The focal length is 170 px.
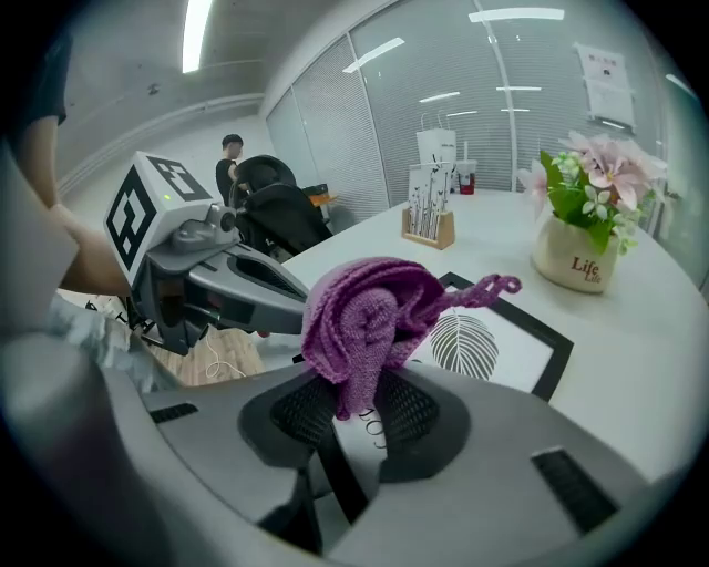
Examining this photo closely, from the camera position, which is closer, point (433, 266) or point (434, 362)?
point (434, 362)

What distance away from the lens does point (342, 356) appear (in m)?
0.073

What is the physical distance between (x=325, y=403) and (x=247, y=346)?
151.0cm

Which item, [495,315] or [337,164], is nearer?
[495,315]

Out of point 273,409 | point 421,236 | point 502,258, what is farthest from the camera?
point 421,236

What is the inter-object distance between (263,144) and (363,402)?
4.094 meters

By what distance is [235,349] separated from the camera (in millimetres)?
1188

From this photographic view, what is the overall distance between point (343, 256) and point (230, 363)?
4.665 feet

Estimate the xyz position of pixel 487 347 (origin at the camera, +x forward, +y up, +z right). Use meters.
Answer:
(0.112, -0.057, 0.109)

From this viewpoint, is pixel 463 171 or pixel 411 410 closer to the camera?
pixel 411 410

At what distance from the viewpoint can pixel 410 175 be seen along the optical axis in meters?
0.289

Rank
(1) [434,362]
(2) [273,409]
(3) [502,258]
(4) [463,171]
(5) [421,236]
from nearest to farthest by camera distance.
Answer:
(2) [273,409] → (1) [434,362] → (3) [502,258] → (5) [421,236] → (4) [463,171]

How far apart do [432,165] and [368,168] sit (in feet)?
5.482

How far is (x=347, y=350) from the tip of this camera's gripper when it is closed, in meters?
0.039

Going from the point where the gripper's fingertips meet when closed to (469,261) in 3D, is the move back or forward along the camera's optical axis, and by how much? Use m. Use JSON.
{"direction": "forward", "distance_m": 0.118}

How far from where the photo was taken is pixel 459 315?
0.146 metres

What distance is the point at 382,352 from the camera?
7.8 cm

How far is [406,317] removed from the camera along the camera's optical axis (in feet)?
0.260

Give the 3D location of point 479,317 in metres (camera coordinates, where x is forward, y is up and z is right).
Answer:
(0.137, -0.037, 0.117)

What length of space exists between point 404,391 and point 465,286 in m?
0.146

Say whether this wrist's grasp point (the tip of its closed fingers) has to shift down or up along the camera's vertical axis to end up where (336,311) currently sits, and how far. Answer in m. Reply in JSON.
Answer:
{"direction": "up", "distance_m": 0.039}

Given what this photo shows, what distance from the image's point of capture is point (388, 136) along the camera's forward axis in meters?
1.263

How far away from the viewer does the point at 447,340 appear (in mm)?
129

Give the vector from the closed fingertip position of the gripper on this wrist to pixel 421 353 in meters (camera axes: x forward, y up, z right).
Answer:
(0.020, -0.009, 0.061)

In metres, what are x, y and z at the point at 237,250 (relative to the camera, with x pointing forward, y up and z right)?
(0.140, 0.027, -0.115)

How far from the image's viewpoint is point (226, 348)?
47.67 inches

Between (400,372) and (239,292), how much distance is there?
111mm
